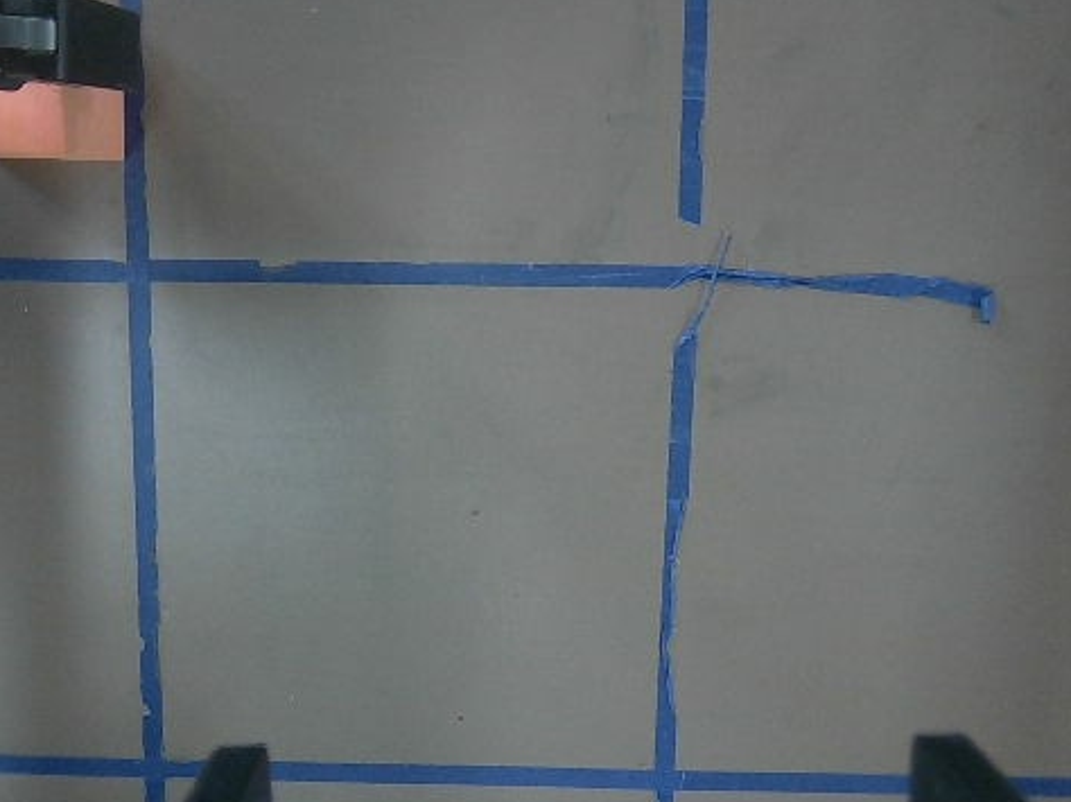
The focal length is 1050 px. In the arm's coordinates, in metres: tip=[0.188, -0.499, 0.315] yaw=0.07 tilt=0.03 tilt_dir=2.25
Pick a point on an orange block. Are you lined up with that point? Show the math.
Orange block: at (41, 118)
Going straight down, the gripper lands at: (547, 448)
Error right in the picture ≈ -0.201 m
Error up in the picture ≈ 0.145 m
Picture right, in the arm's axes = (cos(yaw), sin(yaw)) = (cos(0.07), sin(0.07)) = (0.998, 0.070)
Picture up, in the arm's axes = (-sin(yaw), cos(yaw)) = (-0.070, 0.998)
Move = error right * picture right + error up * picture up = -0.201 * (0.998, 0.070) + 0.145 * (-0.070, 0.998) = (-0.211, 0.131) m
Target = tip + move = (0.188, -0.499) + (-0.211, 0.131) = (-0.023, -0.368) m
Length of the move = sqrt((-0.211)^2 + 0.131^2) = 0.248 m
Lined up (within 0.02 m)? 0.248 >= 0.02, so no
